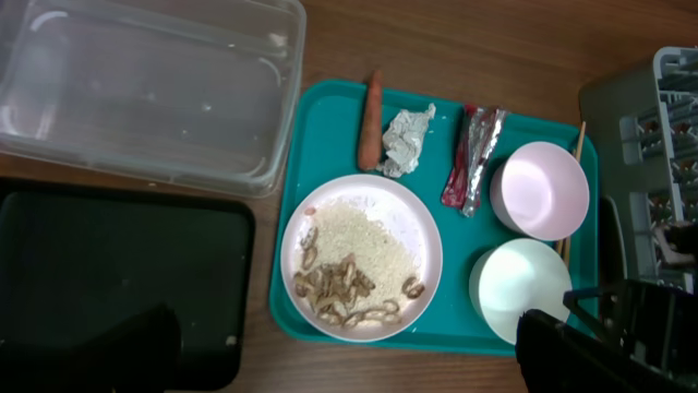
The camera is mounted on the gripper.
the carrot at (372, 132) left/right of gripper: right
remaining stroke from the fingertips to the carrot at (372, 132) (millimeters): 332
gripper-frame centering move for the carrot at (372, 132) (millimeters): right 26 and down 41
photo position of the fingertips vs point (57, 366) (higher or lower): higher
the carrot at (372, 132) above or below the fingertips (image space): above
